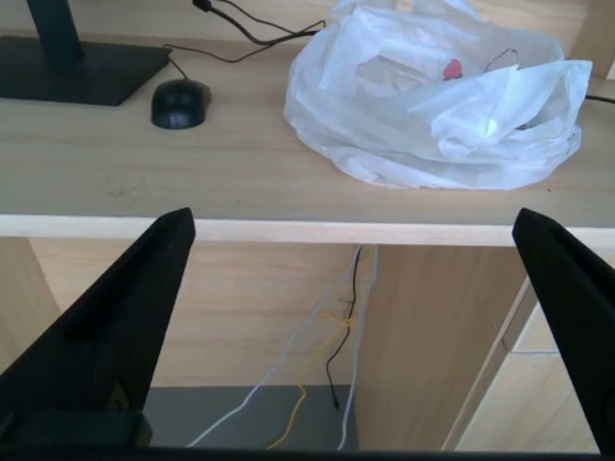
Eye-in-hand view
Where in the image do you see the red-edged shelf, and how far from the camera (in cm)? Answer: Not found
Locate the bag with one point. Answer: (x=437, y=95)
